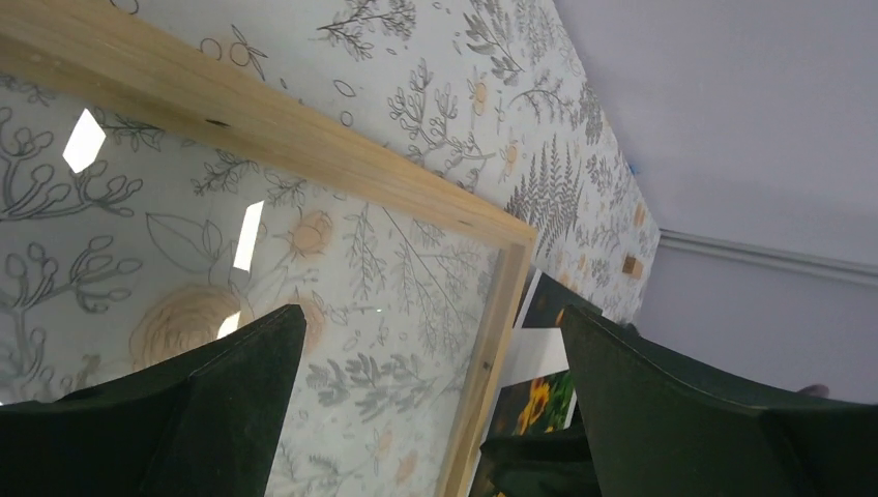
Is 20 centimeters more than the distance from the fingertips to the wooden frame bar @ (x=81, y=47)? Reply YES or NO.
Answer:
YES
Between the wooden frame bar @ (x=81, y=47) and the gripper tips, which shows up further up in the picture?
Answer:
the wooden frame bar @ (x=81, y=47)
